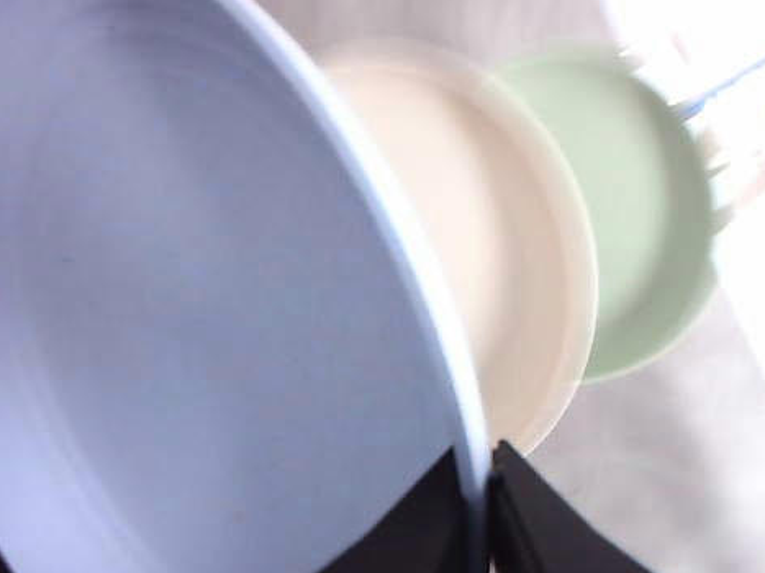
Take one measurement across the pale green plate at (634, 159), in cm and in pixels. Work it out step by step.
Real span ~ 17.1 cm
Opposite edges: (580, 51), (666, 347)
Span in pixels = sqrt((666 - 580)**2 + (347 - 51)**2) = 308 px
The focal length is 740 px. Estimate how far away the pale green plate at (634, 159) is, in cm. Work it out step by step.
Depth = focal length * real span / span in pixels = 740 * 17.1 / 308 = 41.1 cm
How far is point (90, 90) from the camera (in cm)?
15.8
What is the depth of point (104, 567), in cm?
20.1
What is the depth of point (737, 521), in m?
0.67
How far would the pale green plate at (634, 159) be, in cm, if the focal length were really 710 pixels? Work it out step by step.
Depth = focal length * real span / span in pixels = 710 * 17.1 / 308 = 39.4 cm
